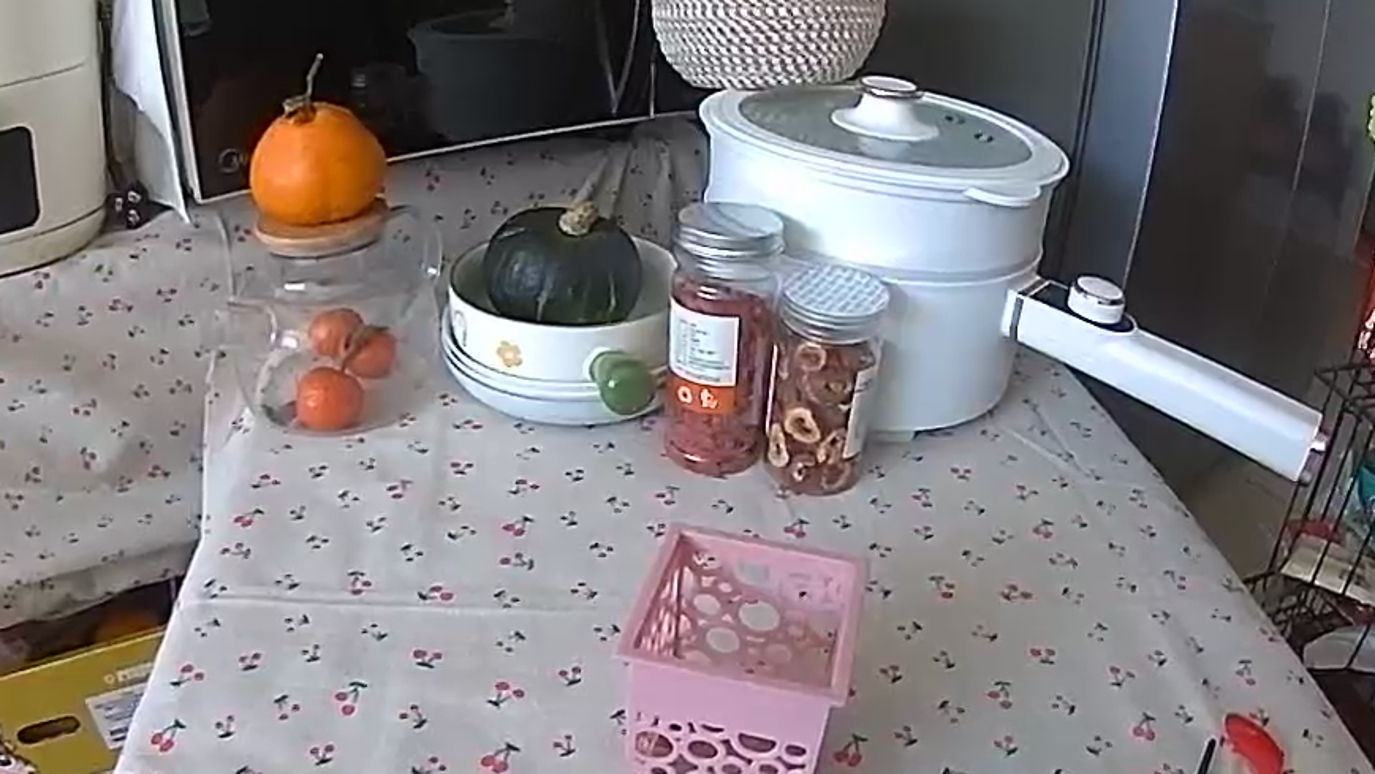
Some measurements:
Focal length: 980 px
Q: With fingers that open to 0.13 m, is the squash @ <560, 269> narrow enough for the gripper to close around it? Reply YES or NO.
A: YES
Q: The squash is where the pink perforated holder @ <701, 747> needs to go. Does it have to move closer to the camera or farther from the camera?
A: Farther
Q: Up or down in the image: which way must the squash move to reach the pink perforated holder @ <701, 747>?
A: Down
